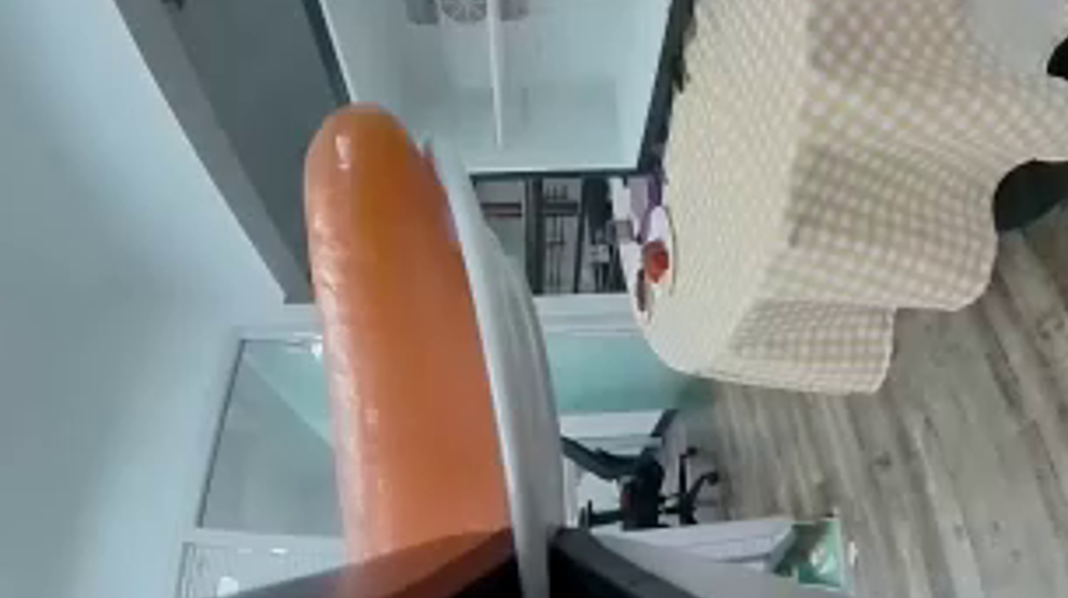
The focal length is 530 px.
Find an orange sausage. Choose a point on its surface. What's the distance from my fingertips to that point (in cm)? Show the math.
Where the fingertips would meet: pixel (519, 534), depth ≈ 10.7 cm
Orange sausage: pixel (411, 393), depth ≈ 10.7 cm
Forward = object depth − fingertip depth = 10.7 − 10.7 = 0.0 cm
Right of the fingertips ≈ -2.2 cm
Down from the fingertips ≈ -3.0 cm
Total distance = √(forward² + right² + down²) = √(0.0² + (-2.2)² + (-3.0)²) = 3.7 cm
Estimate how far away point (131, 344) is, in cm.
205.7
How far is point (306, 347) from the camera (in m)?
2.190
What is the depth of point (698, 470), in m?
2.786
